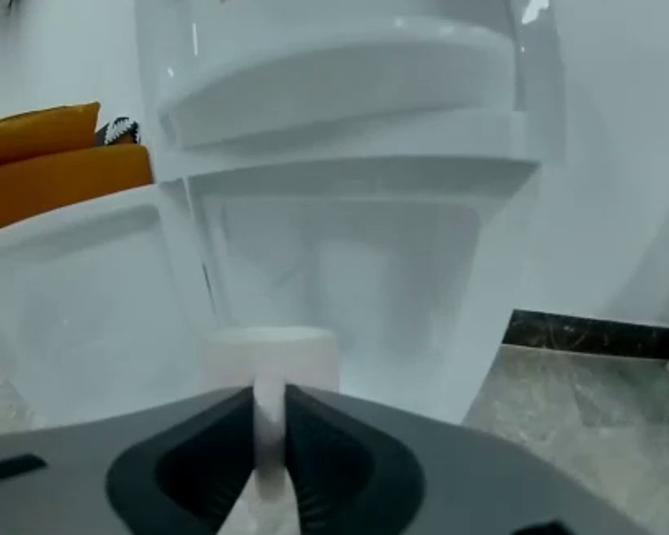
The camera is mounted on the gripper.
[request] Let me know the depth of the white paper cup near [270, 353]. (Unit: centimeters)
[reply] 11.4
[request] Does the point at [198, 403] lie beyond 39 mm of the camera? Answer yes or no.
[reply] Yes
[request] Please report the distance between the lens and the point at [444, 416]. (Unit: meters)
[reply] 0.234
